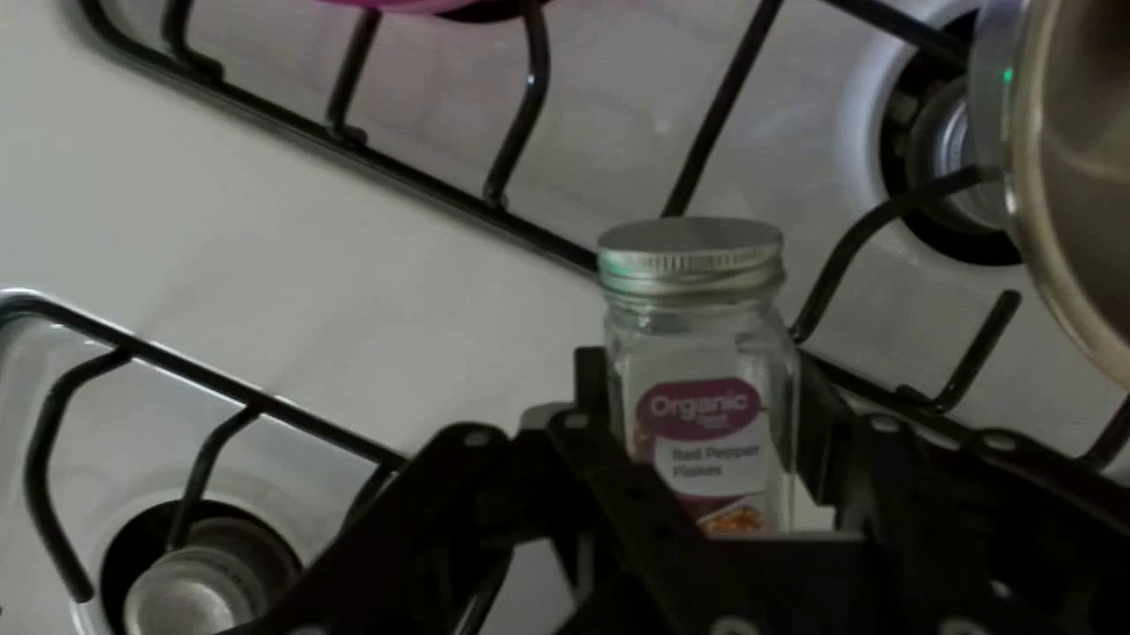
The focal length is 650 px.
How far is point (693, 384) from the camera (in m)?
0.134
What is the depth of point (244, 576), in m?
0.297
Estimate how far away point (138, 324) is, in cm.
25.9
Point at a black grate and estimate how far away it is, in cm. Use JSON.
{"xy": [215, 443], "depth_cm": 24.1}
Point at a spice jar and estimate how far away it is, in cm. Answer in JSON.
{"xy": [693, 354], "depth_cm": 13.4}
